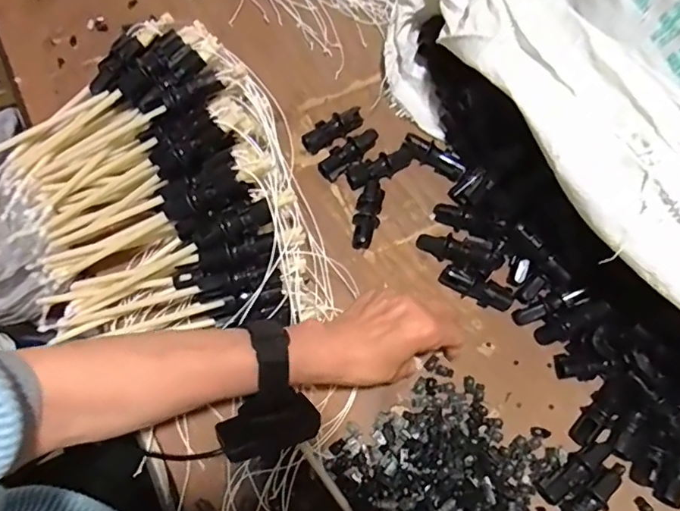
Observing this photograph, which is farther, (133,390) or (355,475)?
(355,475)

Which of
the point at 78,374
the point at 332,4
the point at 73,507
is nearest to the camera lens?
the point at 78,374

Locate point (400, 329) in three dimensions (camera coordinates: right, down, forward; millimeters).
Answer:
(45, 55, 387)

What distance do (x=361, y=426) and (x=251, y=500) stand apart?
10.5 cm

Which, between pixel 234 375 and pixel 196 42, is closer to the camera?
pixel 234 375

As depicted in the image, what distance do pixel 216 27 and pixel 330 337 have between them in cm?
39.3

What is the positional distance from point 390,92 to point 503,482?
38.8 cm

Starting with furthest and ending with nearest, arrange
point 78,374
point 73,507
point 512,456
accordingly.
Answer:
1. point 512,456
2. point 73,507
3. point 78,374

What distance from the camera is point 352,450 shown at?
0.424 meters

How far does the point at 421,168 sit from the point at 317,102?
0.131 meters

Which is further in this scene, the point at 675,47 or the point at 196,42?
the point at 196,42

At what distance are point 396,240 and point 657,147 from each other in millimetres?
226

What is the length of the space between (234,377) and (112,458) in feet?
0.737

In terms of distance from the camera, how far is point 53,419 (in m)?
0.300

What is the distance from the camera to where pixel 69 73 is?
55.8 cm

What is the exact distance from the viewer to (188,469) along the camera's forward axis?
0.406m

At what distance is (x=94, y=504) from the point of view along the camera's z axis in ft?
1.297

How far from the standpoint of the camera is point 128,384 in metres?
0.317

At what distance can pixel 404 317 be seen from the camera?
15.52 inches

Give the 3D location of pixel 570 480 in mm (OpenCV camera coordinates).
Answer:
(183, 179, 411)

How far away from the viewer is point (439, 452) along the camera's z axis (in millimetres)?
421

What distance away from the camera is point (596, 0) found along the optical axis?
1.354 ft

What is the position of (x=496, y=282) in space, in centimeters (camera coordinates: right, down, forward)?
(14.6, 2.6, 49.3)
